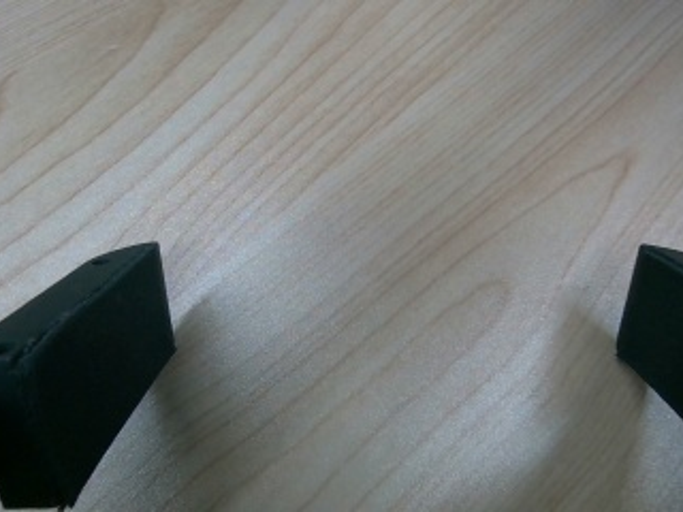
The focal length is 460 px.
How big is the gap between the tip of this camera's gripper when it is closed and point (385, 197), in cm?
1.6

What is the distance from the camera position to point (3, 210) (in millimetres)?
113

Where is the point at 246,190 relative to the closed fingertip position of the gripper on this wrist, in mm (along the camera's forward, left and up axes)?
(2, 36, 18)

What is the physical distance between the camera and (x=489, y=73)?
126 millimetres

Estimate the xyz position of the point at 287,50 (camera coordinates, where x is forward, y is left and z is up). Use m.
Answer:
(0.131, 0.015, 0.058)

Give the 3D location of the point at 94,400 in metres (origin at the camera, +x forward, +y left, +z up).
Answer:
(0.065, 0.034, -0.020)

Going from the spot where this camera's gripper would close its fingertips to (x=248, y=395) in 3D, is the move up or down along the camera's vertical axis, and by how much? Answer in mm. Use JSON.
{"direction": "down", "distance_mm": 26}

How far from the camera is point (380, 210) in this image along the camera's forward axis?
0.11m

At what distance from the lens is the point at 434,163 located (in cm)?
11.5

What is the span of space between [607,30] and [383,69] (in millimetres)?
68

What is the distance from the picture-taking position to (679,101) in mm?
121

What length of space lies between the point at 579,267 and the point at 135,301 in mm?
91

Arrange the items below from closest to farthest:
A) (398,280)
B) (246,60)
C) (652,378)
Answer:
(652,378) → (398,280) → (246,60)

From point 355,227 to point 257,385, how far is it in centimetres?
4.1

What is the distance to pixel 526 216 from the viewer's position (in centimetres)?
10.8

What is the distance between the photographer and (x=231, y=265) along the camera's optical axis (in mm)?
105

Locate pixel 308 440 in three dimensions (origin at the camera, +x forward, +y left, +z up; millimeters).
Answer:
(90, 6, -36)

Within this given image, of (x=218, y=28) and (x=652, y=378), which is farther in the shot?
(x=218, y=28)

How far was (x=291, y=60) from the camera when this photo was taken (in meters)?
0.13

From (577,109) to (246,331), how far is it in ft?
0.33

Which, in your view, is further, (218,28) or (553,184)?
(218,28)

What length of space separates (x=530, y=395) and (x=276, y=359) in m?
0.05

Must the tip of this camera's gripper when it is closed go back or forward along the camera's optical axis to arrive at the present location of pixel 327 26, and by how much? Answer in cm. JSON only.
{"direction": "forward", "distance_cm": 2.3}

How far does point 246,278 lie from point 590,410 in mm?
76

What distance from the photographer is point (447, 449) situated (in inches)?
3.47

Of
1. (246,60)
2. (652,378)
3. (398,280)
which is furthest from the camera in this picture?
(246,60)

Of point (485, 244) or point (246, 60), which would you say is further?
point (246, 60)
